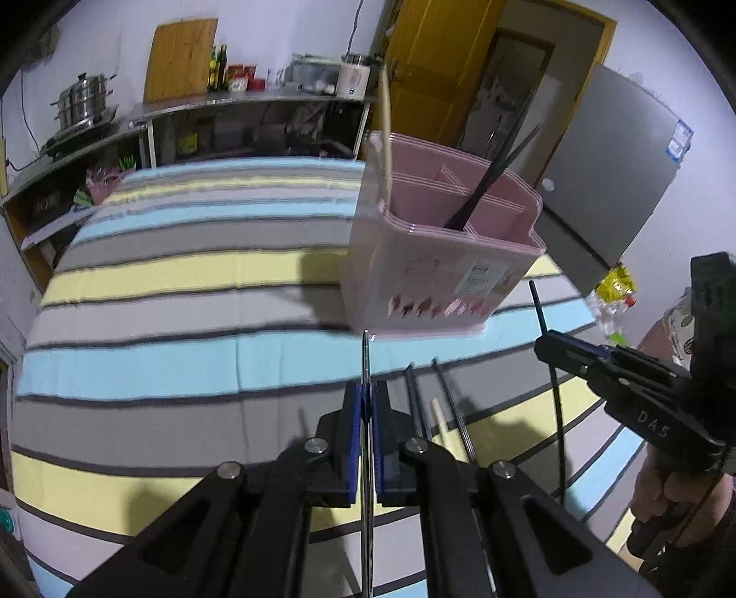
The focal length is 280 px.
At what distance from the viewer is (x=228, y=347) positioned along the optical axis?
0.647 feet

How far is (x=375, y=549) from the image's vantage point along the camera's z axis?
135mm

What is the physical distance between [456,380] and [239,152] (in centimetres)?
148.7

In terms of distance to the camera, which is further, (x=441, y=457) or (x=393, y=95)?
(x=393, y=95)

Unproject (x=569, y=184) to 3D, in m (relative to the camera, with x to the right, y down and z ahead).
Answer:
(0.839, -0.539, 0.839)

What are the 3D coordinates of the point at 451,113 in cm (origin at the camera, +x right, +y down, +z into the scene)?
(61.0, -140.8, 152.6)

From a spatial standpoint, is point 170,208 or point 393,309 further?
point 170,208

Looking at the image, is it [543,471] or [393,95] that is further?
[393,95]

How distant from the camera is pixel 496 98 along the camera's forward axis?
8.658 feet

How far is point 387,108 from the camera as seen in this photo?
129mm

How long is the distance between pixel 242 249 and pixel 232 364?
12.9 centimetres

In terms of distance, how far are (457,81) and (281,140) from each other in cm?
120.8

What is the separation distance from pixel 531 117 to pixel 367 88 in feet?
6.879

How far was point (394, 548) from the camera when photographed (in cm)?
13.7

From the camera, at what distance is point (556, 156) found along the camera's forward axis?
0.829 m

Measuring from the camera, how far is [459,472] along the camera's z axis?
0.222 feet

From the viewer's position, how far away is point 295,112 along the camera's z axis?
3.853 ft

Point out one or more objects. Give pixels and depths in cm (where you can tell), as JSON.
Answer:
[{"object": "thin metal chopstick", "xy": [365, 358]}, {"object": "striped table", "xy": [185, 285], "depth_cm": 22.0}, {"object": "metal counter", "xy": [230, 96], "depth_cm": 80.1}, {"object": "pink chopstick basket", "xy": [442, 276], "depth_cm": 19.7}, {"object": "grey fridge", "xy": [611, 170]}]
